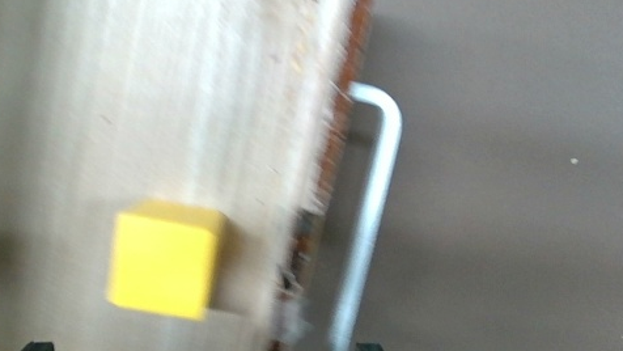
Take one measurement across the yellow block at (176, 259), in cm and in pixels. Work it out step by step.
Actual span ≈ 5.2 cm
Edges: (112, 249), (213, 266)
Span in the image = sqrt((213 - 112)^2 + (266 - 249)^2) = 102 px
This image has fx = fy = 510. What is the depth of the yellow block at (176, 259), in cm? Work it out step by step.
Depth = focal length * actual span / span in the image = 510 * 5.2 / 102 = 26.0 cm
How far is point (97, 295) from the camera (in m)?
0.316
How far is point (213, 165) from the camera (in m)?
0.299
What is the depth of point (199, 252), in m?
0.256
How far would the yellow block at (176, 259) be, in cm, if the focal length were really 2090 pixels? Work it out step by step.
Depth = focal length * actual span / span in the image = 2090 * 5.2 / 102 = 106.5 cm
